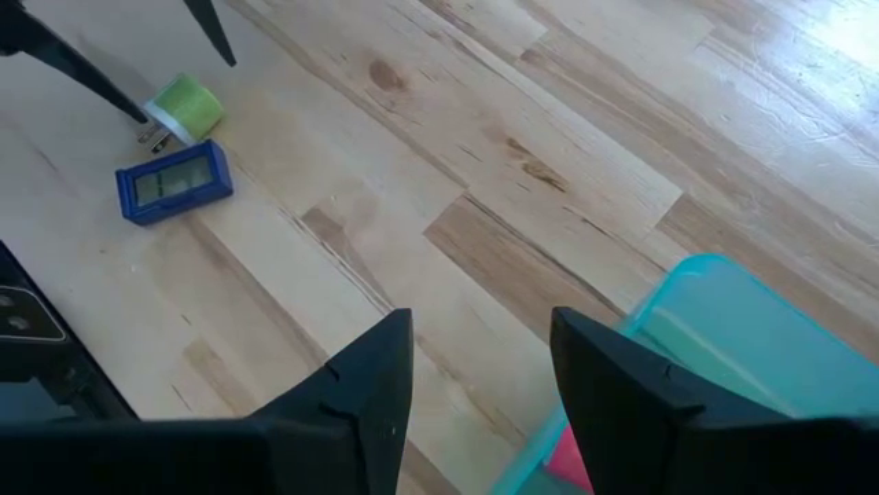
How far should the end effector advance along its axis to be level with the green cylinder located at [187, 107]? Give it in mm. 199
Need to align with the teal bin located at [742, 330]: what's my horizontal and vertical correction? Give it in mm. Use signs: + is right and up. (154, -75)
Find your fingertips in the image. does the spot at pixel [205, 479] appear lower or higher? lower
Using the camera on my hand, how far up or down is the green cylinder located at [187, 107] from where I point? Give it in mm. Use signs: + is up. 40
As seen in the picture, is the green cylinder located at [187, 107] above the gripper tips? yes
